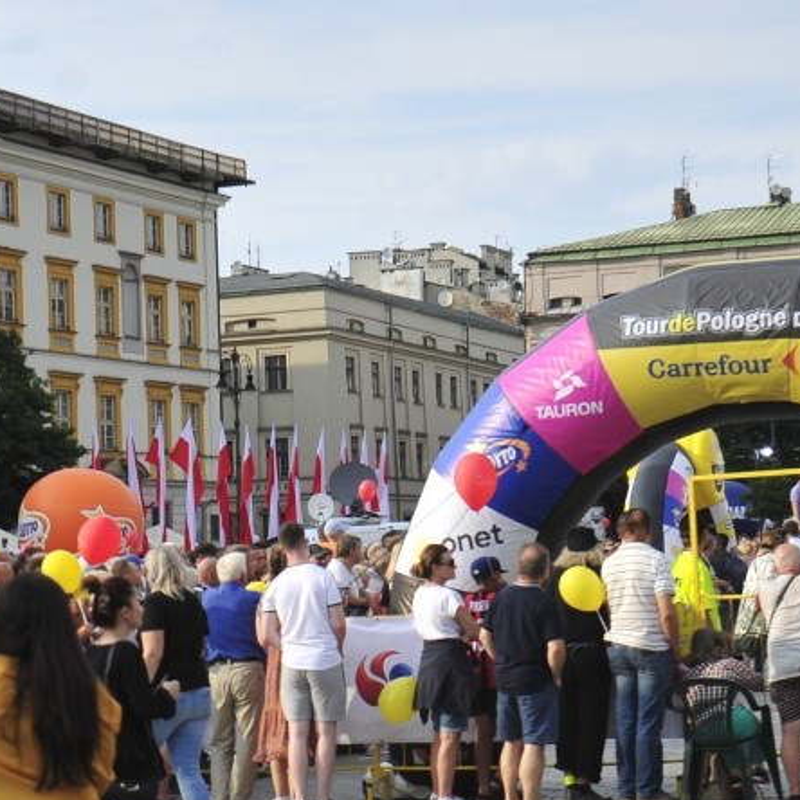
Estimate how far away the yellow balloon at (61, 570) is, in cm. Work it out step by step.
Endpoints: (44, 556), (81, 587)
Actual size ≈ 32.8 cm
Size in pixels = sqrt((81 - 44)^2 + (587 - 556)^2) = 48 px
Focal length ≈ 1960 px
Depth = focal length * actual size / size in pixels = 1960 * 32.8 / 48 = 1339.3 cm
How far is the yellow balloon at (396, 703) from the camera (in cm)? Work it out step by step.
Endpoints: (396, 678), (396, 725)
Actual size ≈ 33.0 cm
Size in pixels = 725 - 678 = 47 px
Depth = focal length * actual size / size in pixels = 1960 * 33.0 / 47 = 1376.2 cm
